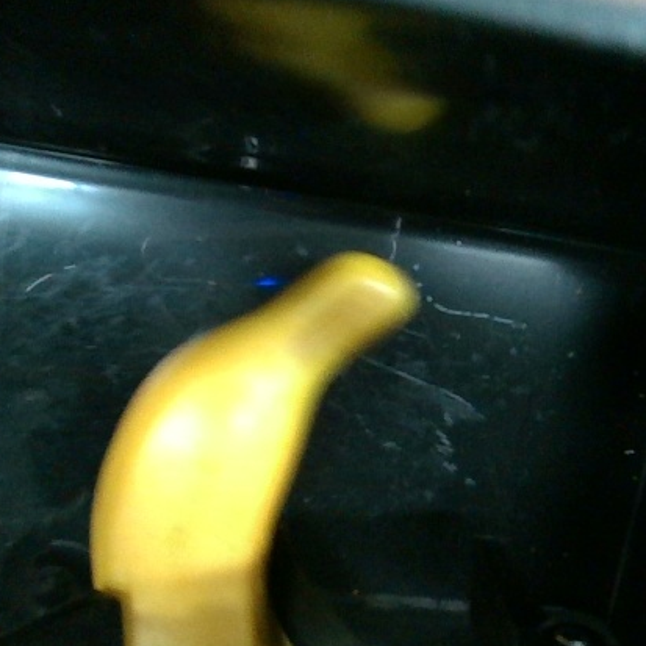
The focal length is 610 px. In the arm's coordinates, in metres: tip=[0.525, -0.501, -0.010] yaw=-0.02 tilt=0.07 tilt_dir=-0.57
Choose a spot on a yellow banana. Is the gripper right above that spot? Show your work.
Yellow banana: at (210, 437)
Spot straight below the gripper: (293, 570)
Offset right in the picture ≈ -0.016 m
Offset up in the picture ≈ 0.047 m
Picture right, in the arm's axes = (cos(yaw), sin(yaw)) = (cos(-0.02), sin(-0.02)) = (1.000, -0.020)
Picture up, in the arm's axes = (-sin(yaw), cos(yaw)) = (0.020, 1.000)
Move = offset right × picture right + offset up × picture up = -0.016 × (1.000, -0.020) + 0.047 × (0.020, 1.000) = (-0.015, 0.047) m
New position = tip + move = (0.525, -0.501) + (-0.015, 0.047) = (0.510, -0.454) m
Distance to move = √((-0.015)² + 0.047²) = 0.049 m
Lined up (within 0.02 m)? 0.049 ≥ 0.02, so no
